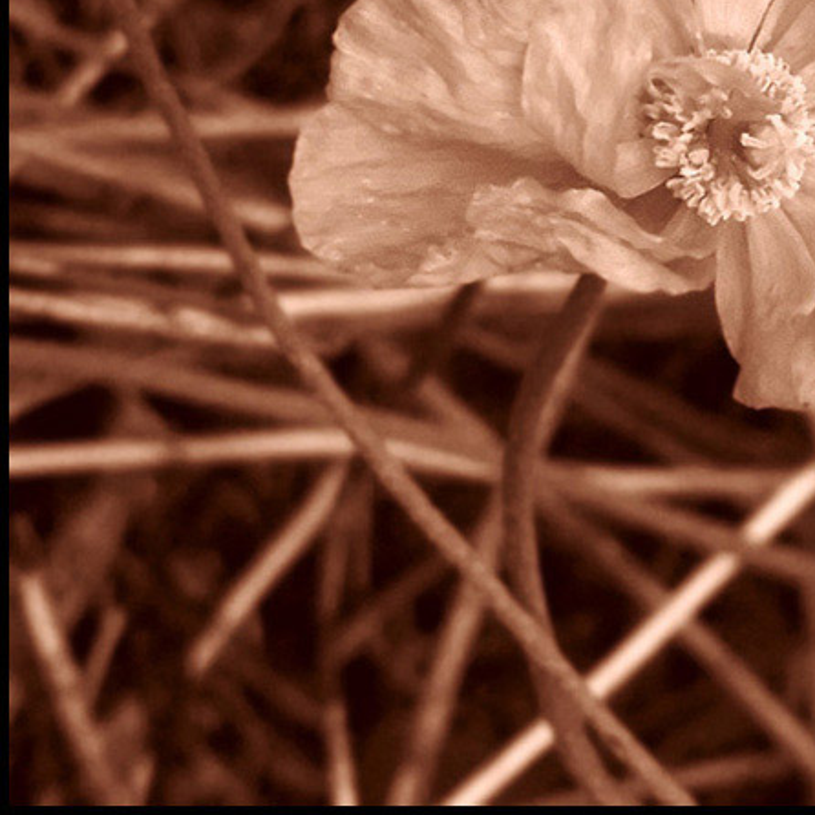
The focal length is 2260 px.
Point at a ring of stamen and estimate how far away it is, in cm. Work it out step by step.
Pixel: (730, 130)
Opposite edges: (675, 59), (781, 203)
Apparent span = sqrt((781 - 675)**2 + (203 - 59)**2) = 179 px
True span ~ 1.7 cm
Depth = focal length * true span / apparent span = 2260 * 1.7 / 179 = 21.5 cm
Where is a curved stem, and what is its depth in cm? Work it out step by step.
Pixel: (519, 516)
Opposite edges: (578, 282), (596, 801)
Apparent span = sqrt((596 - 578)**2 + (801 - 282)**2) = 519 px
True span ~ 5.0 cm
Depth = focal length * true span / apparent span = 2260 * 5.0 / 519 = 21.8 cm
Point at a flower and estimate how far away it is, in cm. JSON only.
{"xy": [697, 75], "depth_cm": 21.2}
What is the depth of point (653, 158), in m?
0.213
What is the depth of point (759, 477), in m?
0.304
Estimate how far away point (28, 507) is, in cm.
29.4
